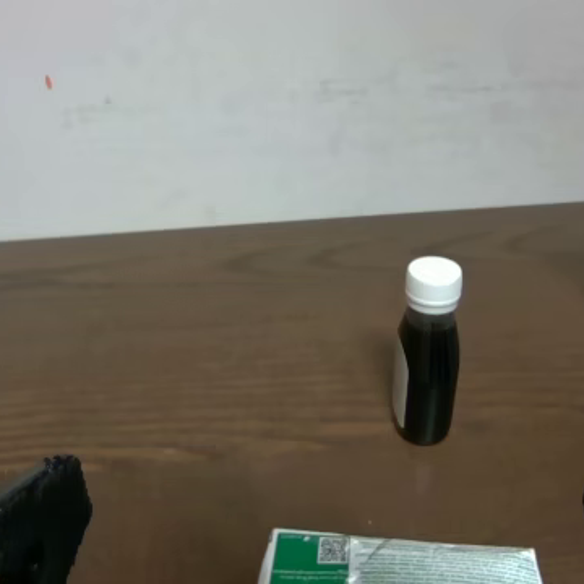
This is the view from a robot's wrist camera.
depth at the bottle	289 mm
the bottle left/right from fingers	Right 58 mm
